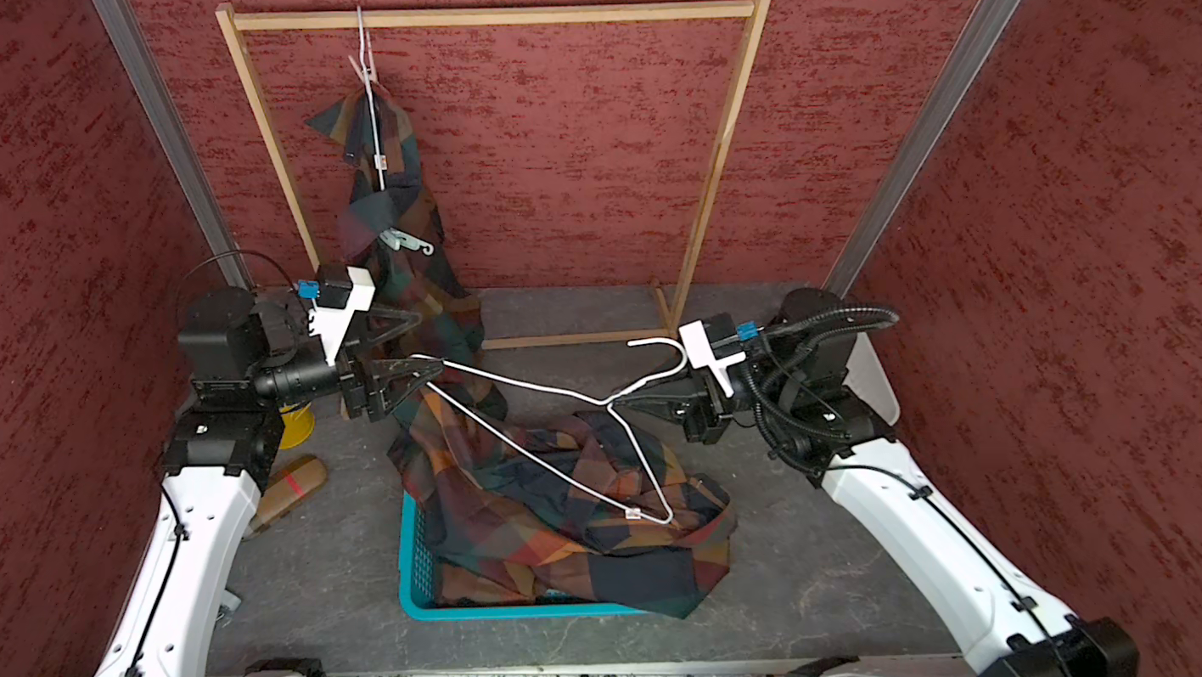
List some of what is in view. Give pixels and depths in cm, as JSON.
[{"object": "mint green clothespin", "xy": [395, 239], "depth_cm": 70.1}, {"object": "teal plastic basket", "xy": [419, 572], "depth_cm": 80.9}]
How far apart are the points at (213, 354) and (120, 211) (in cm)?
52.9
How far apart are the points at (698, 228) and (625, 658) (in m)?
0.628
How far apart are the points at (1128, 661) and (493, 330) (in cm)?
92.2
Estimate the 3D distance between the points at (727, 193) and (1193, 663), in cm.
81.0
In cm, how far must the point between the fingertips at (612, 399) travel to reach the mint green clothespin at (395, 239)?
30.5
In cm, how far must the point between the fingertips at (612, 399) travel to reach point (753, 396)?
13.6
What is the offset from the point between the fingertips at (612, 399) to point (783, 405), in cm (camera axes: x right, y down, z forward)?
15.5, 0.2, -3.9
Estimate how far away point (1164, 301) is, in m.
0.634
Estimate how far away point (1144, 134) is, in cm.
66.0
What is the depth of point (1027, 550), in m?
0.800
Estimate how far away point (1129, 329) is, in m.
0.672
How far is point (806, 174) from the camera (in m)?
1.052
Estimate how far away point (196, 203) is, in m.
1.072
